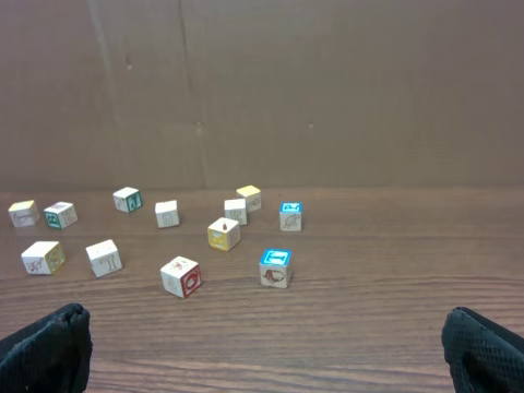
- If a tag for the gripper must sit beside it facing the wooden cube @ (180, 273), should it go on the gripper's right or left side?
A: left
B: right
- A
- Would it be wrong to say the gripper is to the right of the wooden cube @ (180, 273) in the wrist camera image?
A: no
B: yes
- A
